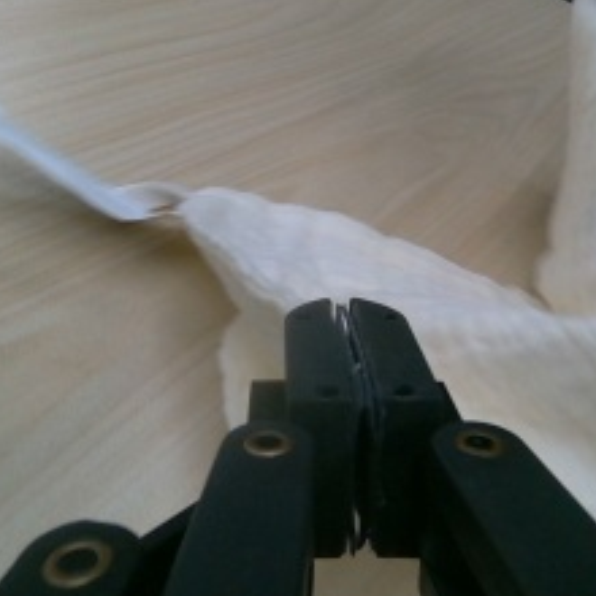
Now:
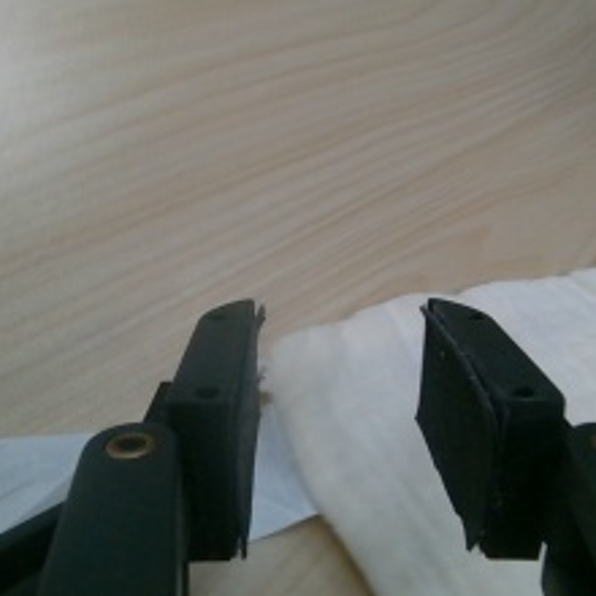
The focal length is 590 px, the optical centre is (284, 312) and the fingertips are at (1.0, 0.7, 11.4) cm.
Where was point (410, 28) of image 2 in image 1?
[246, 31]
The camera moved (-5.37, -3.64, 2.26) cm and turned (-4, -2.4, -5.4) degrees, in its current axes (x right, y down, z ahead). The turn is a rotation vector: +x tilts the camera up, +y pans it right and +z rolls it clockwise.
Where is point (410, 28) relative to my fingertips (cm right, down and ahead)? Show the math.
Match in image 1: (246, 31)
Lens distortion: small
With the camera's turn undone = (246, 31) rotated by (4, 2.4, 5.4) degrees = (299, -22)
Shift in x = 299 - 410 = -111 px
Pixels from centre = 299 - 284 = 15 px
Depth = (focal length · move right - pixels from centre · move ahead) / shift = (590 · (-5.37) - 15 · 2.26) / (-111) = (-3168.3 - 33.9) / (-111) = -3202.2 / (-111) = 28.8 cm
Right of the camera = (x - centre x) · depth / focal length = (410 - 284) · 28.8 / 590 = 6.2 cm
Down from the camera = (y - centre y) · depth / focal length = (28 - 312) · 28.8 / 590 = -13.9 cm
From the fingertips = (right, down, depth) - fingertips = (6.2, -13.9, 28.8) - (1.0, 0.7, 11.4) = (5.2, -14.6, 17.4) cm
Between the fingers? no
